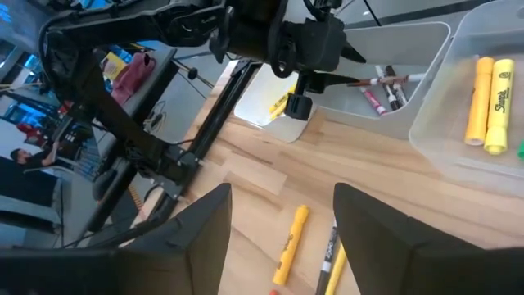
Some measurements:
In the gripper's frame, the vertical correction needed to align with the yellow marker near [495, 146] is 4.1 cm down.
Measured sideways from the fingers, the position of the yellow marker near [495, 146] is 24.3 cm to the right.
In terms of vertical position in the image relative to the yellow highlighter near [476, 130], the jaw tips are further down.
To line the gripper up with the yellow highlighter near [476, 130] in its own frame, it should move 23.6 cm to the right and 3.0 cm down.
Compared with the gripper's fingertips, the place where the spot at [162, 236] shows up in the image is lower.
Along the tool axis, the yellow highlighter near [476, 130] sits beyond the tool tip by 19.4 cm.
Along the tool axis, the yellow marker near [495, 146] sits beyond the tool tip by 17.1 cm.
